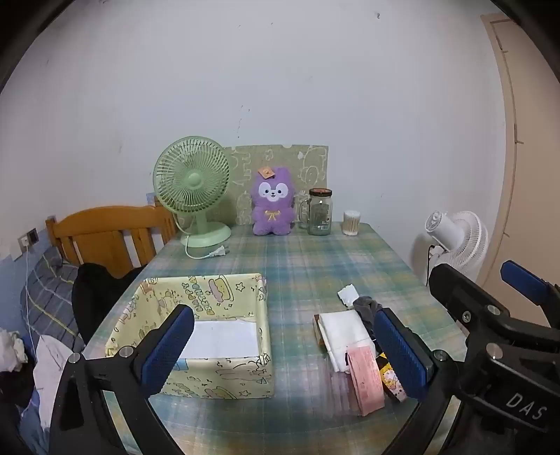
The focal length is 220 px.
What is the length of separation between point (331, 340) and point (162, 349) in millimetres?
237

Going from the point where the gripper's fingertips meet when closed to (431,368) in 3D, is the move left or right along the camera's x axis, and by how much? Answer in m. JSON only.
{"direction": "right", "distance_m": 0.052}

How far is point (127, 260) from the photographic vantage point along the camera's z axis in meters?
0.808

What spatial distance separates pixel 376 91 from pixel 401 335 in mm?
830

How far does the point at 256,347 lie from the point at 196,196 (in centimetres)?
40.8

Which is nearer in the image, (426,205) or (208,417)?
(208,417)

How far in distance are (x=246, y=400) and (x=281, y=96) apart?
78.6 cm

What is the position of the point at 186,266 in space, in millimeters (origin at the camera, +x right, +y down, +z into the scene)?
(-249, 57, 523)

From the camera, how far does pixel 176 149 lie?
0.458 m

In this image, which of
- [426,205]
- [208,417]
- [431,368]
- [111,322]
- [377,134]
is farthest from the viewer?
[426,205]

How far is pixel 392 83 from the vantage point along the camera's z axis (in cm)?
55.6

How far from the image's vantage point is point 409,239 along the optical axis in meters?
0.838

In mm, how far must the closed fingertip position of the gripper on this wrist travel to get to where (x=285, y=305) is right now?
278

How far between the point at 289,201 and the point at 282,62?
500 mm

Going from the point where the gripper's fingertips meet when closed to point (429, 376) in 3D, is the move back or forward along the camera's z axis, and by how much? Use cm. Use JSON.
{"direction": "back", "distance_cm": 8.0}

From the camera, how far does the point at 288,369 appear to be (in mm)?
269

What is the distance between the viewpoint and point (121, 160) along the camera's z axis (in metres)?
0.632

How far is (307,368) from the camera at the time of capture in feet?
0.885

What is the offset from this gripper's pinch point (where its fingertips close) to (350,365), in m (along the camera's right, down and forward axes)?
(0.088, 0.119, 0.103)

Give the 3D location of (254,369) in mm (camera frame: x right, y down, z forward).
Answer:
(-27, 123, 186)

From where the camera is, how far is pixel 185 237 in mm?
647

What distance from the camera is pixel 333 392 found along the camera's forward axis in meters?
0.229

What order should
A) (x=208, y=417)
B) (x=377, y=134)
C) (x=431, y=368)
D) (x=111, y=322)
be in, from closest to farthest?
(x=431, y=368), (x=208, y=417), (x=111, y=322), (x=377, y=134)

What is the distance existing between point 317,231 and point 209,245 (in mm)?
341

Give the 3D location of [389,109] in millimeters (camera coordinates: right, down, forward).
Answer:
(398, -499, 608)

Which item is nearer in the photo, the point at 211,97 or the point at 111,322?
the point at 111,322

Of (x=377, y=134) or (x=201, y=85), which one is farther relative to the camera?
(x=377, y=134)
